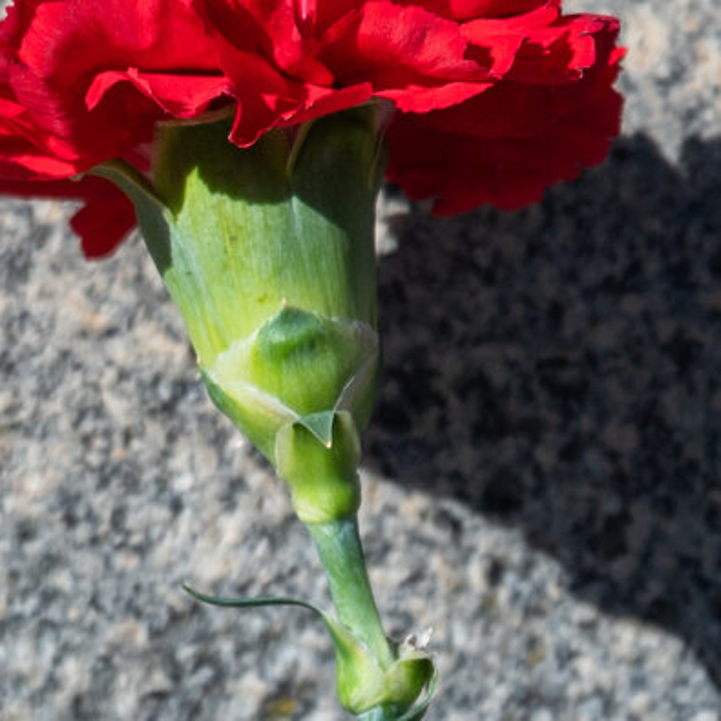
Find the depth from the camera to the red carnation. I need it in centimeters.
Roughly 19.2 cm.
